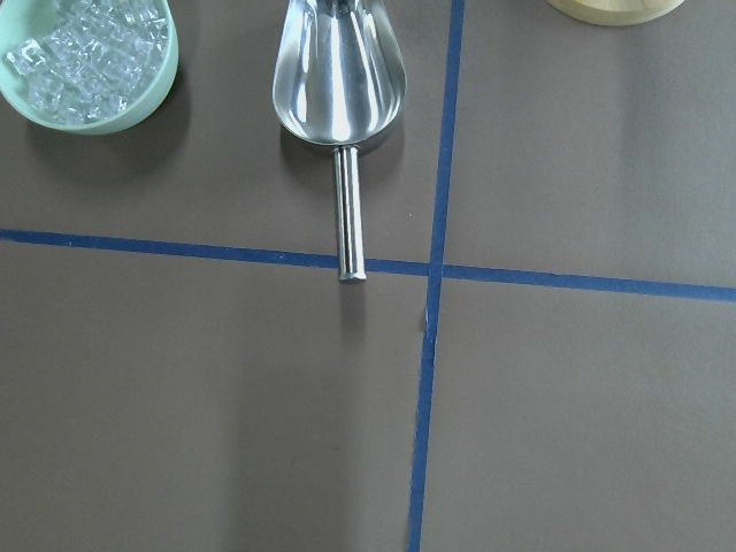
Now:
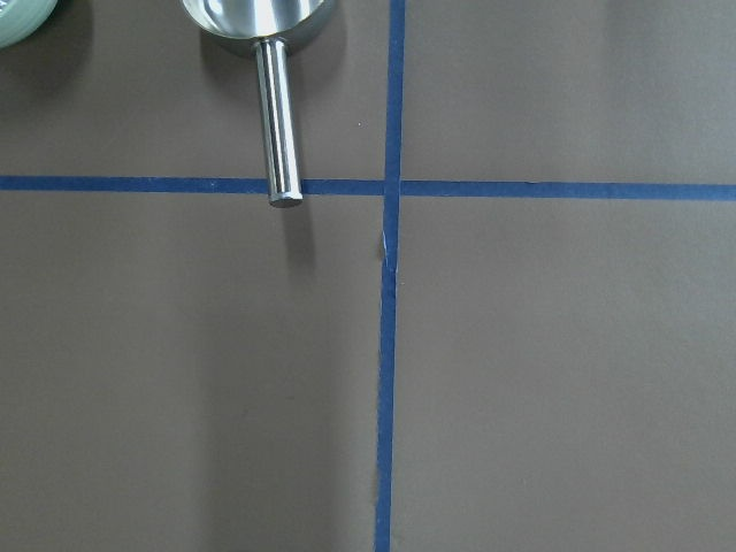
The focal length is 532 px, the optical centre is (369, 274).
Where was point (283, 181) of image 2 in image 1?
[351, 263]
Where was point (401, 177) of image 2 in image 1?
[444, 262]
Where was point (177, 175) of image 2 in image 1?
[251, 247]
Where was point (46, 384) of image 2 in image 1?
[118, 423]
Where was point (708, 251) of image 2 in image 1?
[706, 343]
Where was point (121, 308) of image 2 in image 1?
[192, 359]
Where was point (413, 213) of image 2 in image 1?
[452, 293]
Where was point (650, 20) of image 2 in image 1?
[659, 145]
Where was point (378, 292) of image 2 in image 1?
[419, 360]
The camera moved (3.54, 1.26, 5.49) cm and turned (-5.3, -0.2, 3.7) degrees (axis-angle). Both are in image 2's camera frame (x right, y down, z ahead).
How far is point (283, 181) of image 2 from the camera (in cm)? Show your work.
Match in image 1: (351, 263)
Lens distortion: small
With the camera's turn undone = (351, 263) rotated by (5.3, 0.2, -3.7) degrees = (350, 215)
Shift in x = 350 - 283 = 67 px
Pixels from centre = 350 - 369 = -19 px
Depth = (focal length * move right - pixels from centre * move ahead) / shift = (532 * 3.54 - (-19) * 5.49) / 67 = (1883.28 - (-104.31)) / 67 = 1987.59 / 67 = 29.7 cm
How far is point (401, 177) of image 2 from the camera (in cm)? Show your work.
Match in image 1: (444, 262)
Lens distortion: small
With the camera's turn undone = (444, 262) rotated by (5.3, 0.2, -3.7) degrees = (444, 208)
Shift in x = 444 - 401 = 43 px
Pixels from centre = 444 - 369 = 75 px
Depth = (focal length * move right - pixels from centre * move ahead) / shift = (532 * 3.54 - 75 * 5.49) / 43 = (1883.28 - 411.75) / 43 = 1471.53 / 43 = 34.2 cm
